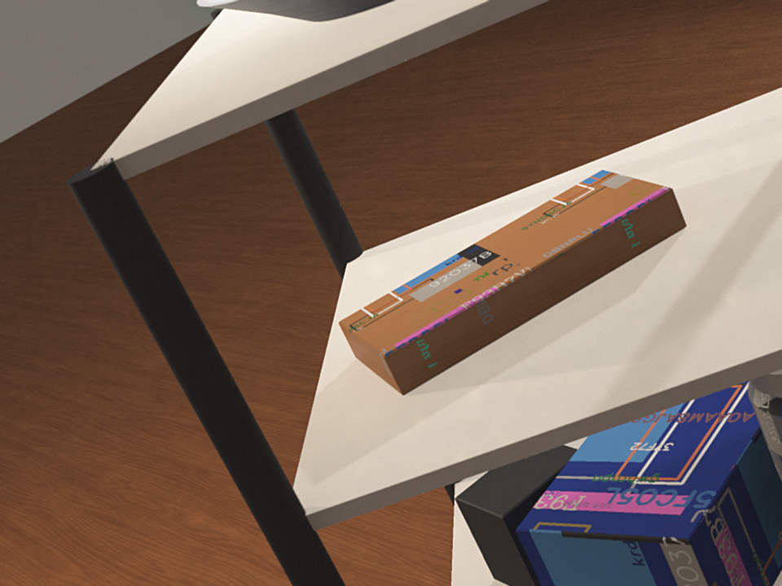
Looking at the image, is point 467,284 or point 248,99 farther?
point 467,284

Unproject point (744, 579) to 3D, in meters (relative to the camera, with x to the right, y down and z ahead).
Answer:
(0.152, 0.123, 0.583)

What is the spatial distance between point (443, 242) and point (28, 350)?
1.979m

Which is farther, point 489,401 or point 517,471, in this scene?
point 517,471

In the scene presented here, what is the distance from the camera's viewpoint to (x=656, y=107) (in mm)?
2253

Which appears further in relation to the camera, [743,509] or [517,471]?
[517,471]

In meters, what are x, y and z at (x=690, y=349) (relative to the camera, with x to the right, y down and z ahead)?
(0.110, 0.021, 0.499)

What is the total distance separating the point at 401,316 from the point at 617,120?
1755 mm

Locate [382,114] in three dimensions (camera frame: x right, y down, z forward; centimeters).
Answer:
(-1.9, -39.5, 300.9)

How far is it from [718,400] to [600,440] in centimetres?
5.8

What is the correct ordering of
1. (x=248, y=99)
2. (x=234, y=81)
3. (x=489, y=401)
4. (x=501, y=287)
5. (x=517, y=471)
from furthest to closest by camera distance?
1. (x=517, y=471)
2. (x=501, y=287)
3. (x=489, y=401)
4. (x=234, y=81)
5. (x=248, y=99)

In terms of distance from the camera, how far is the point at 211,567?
150.7 cm

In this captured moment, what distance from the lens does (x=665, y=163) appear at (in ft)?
2.214

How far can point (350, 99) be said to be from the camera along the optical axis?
3.272m

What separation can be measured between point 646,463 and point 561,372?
11.2 cm

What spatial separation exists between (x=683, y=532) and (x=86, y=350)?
6.424 ft

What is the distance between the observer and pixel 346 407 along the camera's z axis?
1.907 ft

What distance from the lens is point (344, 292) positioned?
0.708m

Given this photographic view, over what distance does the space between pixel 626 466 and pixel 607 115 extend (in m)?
1.767

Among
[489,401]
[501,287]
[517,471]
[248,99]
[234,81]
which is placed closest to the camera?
[248,99]

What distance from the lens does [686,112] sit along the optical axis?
2.169 m

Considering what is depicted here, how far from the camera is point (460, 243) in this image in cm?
69.8

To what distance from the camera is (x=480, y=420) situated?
1.704ft
